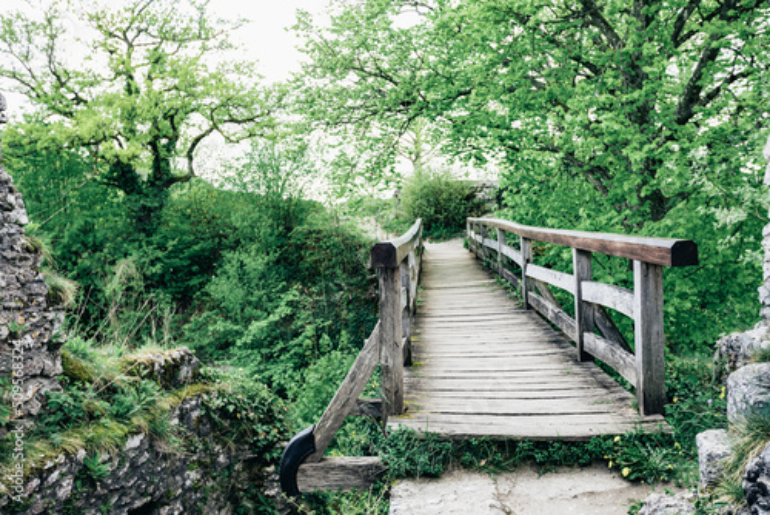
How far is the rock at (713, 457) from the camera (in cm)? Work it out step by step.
Endpoints: (709, 429), (714, 482)
Real size ≈ 24.5 cm
Size in pixels = √((714 − 709)² + (482 − 429)²) = 53 px
Focal length ≈ 450 px
Depth = focal length × real size / size in pixels = 450 × 24.5 / 53 = 208.0 cm
